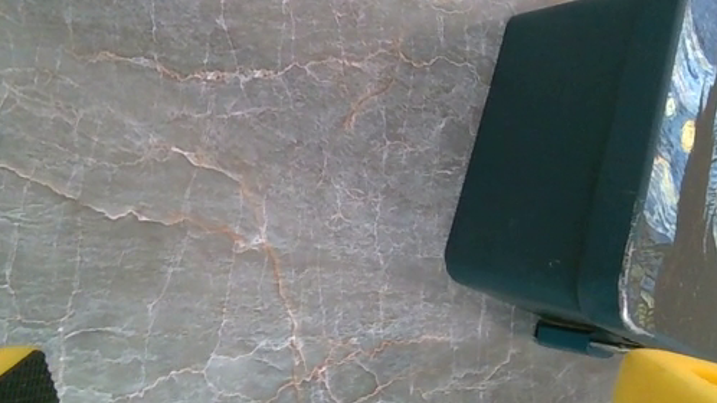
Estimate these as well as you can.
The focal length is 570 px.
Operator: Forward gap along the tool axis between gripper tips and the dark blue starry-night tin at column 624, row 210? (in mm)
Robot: 82 mm.
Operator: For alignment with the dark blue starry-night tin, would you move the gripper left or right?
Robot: Right.
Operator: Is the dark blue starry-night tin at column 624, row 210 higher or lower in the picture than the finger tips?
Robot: Higher.
